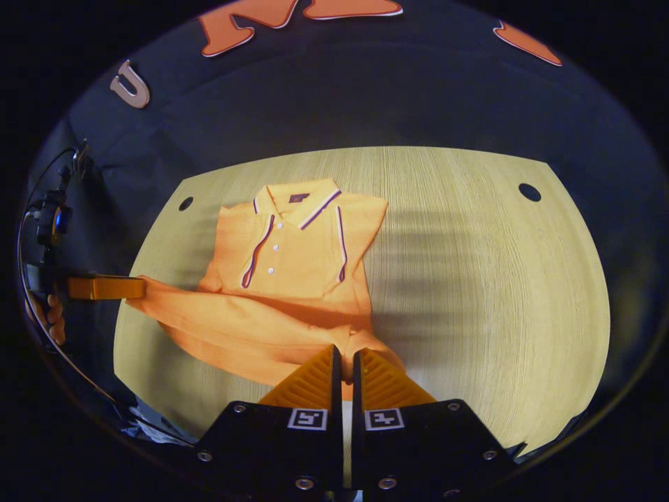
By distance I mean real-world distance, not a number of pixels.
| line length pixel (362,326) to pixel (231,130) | 55.6 cm |
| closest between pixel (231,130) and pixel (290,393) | Pixel (290,393) |
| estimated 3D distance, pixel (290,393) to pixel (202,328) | 18.3 cm |
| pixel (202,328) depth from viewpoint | 21.1 cm |
